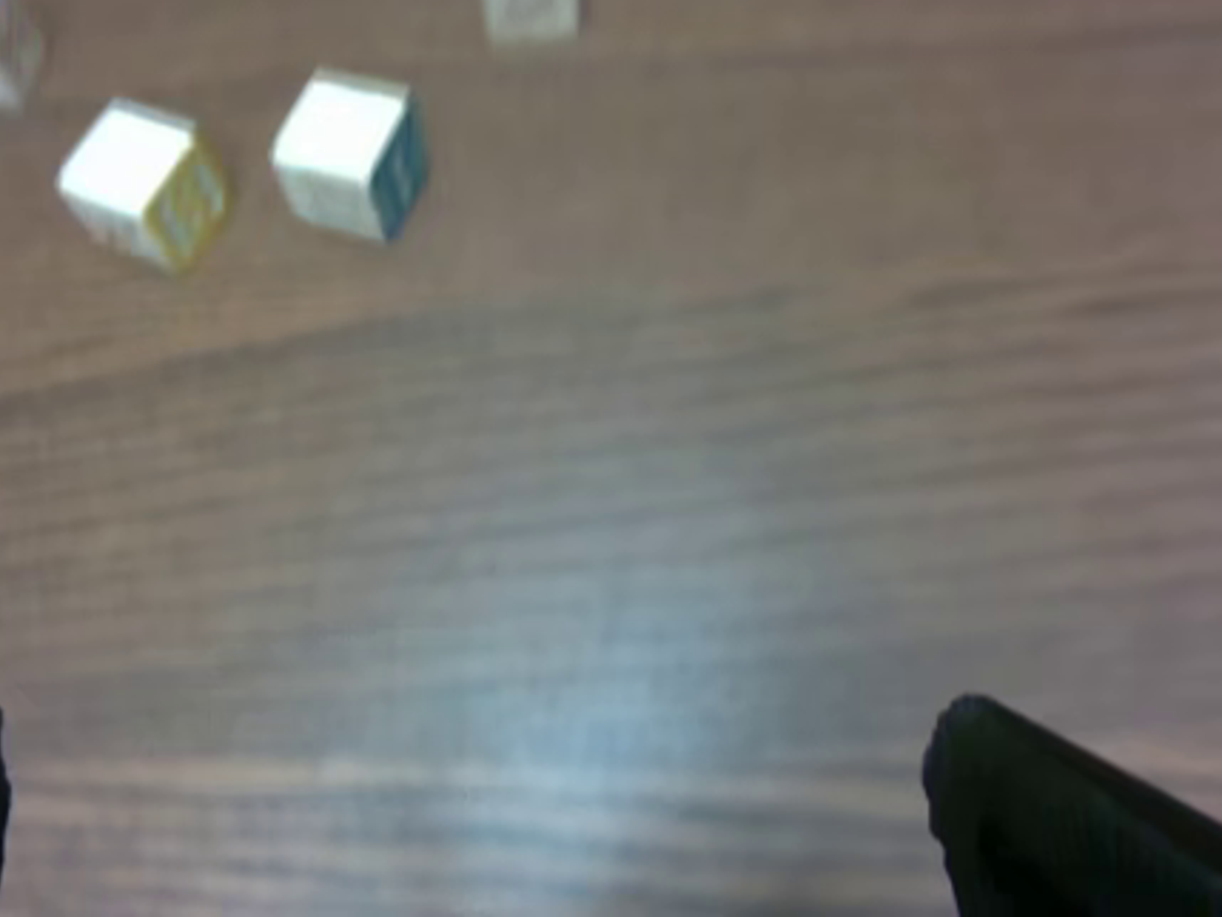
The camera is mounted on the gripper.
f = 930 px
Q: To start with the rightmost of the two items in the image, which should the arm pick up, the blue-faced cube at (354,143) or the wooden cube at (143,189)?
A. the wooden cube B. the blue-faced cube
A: B
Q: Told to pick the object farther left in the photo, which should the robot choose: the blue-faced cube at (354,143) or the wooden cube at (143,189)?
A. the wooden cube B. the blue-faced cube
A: A
